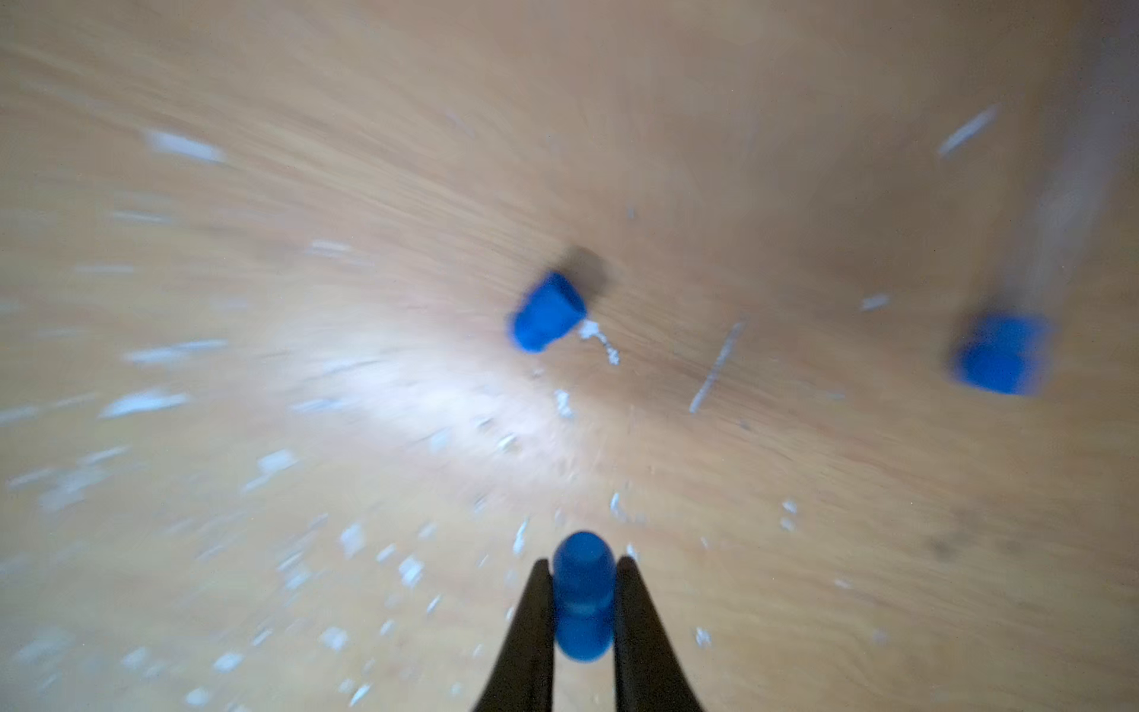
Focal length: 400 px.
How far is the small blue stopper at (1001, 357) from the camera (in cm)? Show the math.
Real size ≈ 2.2 cm
Opposite edges: (995, 392), (1009, 314)
Size in the image = √((1009 - 995)² + (392 - 314)²) = 79 px
Depth = focal length · real size / size in the image = 400 · 2.2 / 79 = 11.1 cm
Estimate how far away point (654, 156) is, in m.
0.107
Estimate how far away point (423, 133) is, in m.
0.105
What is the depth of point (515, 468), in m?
0.138
